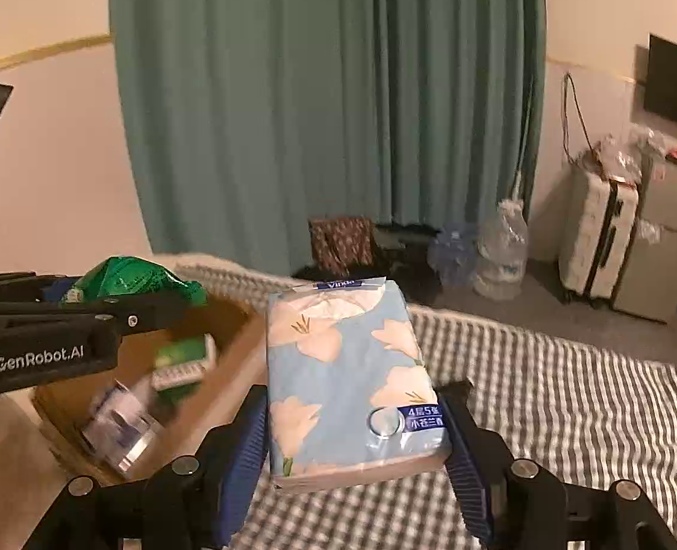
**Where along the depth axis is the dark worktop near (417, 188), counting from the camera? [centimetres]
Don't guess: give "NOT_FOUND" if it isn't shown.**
NOT_FOUND

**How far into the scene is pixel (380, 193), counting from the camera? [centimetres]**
The depth of pixel (380, 193) is 217.2 centimeters.

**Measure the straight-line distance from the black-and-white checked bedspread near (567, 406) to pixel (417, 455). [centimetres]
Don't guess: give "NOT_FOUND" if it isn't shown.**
The real-world distance between the black-and-white checked bedspread near (567, 406) and pixel (417, 455) is approximately 47.2 centimeters.

